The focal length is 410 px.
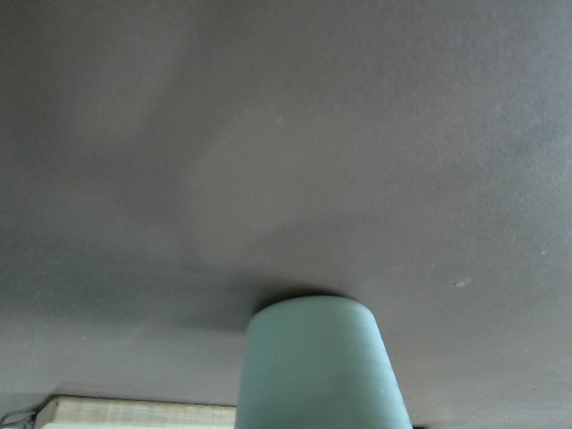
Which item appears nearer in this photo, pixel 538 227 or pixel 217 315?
pixel 538 227

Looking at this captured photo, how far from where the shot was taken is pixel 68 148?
0.099 metres

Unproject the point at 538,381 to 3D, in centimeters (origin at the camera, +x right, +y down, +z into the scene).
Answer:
(21.1, 14.1, 34.5)

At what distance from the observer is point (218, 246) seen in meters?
0.139

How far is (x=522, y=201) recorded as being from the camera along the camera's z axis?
129mm

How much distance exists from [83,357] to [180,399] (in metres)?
0.117

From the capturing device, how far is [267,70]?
0.278 feet

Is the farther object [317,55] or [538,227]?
[538,227]

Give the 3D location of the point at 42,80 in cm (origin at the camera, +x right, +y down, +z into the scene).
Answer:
(-4.9, -2.7, 8.3)

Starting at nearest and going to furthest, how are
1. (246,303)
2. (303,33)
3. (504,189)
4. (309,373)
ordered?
(303,33) < (504,189) < (309,373) < (246,303)

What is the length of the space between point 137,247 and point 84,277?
0.099ft

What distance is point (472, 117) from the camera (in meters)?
0.099

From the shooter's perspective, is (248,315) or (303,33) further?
(248,315)

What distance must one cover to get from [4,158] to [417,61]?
98 mm

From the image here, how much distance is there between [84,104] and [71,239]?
0.188 feet

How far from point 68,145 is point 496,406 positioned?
0.479 metres

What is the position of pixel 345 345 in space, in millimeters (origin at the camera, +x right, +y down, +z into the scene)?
(22, 49, 154)

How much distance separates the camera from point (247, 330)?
18.5 centimetres

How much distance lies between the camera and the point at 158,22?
75mm

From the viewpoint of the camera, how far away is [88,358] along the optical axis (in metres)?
0.222

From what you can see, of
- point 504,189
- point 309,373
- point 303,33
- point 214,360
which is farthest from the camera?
point 214,360

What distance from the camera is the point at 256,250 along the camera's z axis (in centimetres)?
14.2

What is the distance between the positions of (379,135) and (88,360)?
0.668ft
